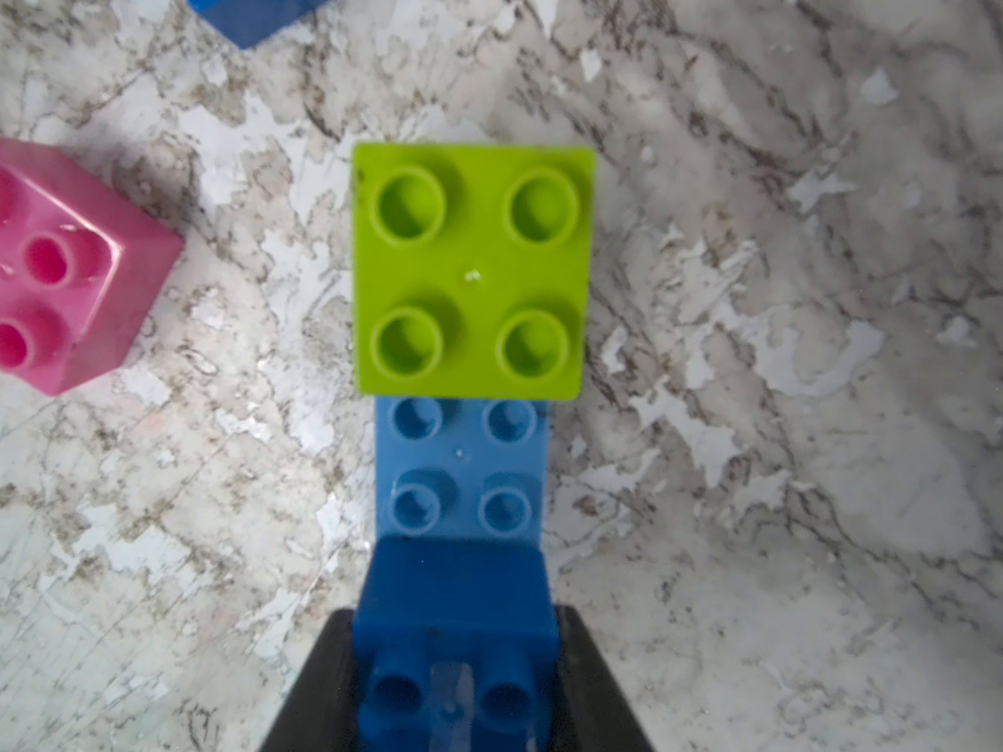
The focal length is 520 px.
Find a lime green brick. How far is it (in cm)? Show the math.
Location: (468, 218)
Edges: (353, 269), (587, 274)
Apparent span = sqrt((587 - 353)^2 + (274 - 269)^2) = 234 px
Actual span: about 3.2 cm
Depth = focal length * actual span / apparent span = 520 * 3.2 / 234 = 7.1 cm
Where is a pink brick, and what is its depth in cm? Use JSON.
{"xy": [39, 263], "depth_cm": 8.7}
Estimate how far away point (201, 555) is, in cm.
12.3
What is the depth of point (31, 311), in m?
0.091
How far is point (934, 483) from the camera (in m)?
0.115
